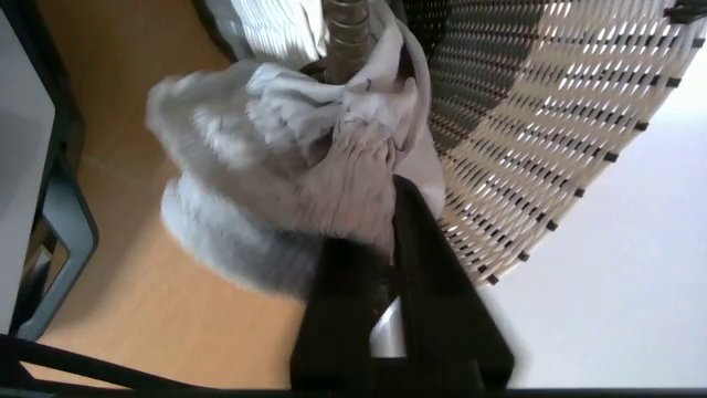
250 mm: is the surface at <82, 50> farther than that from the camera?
yes
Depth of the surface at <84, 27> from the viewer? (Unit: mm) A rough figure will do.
450 mm
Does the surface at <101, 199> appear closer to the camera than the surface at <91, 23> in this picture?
no
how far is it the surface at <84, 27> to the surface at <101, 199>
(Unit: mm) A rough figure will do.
239 mm
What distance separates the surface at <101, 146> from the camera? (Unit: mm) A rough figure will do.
511 mm
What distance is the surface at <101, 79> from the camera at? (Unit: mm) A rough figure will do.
478 mm
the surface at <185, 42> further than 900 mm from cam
no
